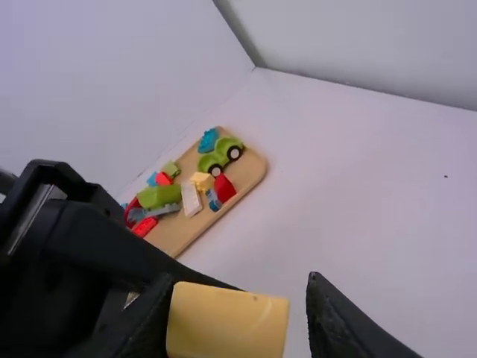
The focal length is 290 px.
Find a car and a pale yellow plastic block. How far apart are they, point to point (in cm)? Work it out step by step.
Car: pixel (229, 148), depth ≈ 53.9 cm
Pale yellow plastic block: pixel (214, 322), depth ≈ 7.7 cm
Gap across the image ≈ 10.0 cm
Depth gap = 53.9 − 7.7 = 46.2 cm
Total distance = √(gap across the image² + depth gap²) = √(10.0² + 46.2²) = 47.3 cm
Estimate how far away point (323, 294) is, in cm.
7.5
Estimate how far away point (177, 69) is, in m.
0.726
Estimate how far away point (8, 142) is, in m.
0.635
